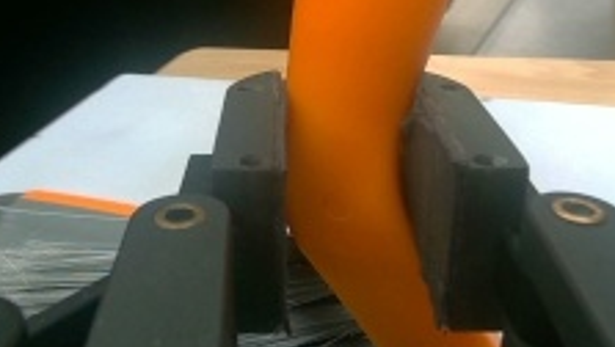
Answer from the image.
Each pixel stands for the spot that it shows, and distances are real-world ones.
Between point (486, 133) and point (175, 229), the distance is 4.5 cm.
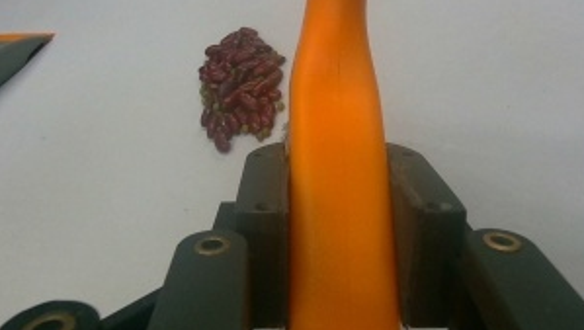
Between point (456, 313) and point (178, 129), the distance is 21.7 cm.
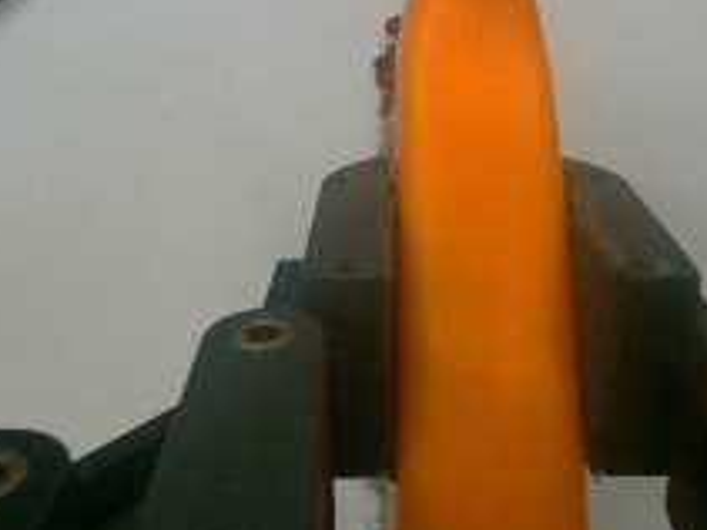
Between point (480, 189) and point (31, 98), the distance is 28.2 cm.
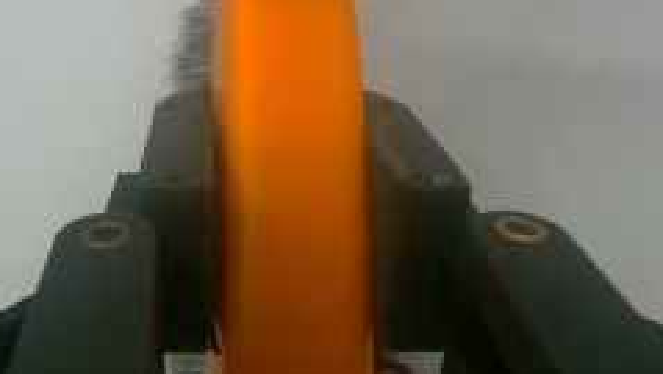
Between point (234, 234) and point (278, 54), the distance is 2.7 cm.
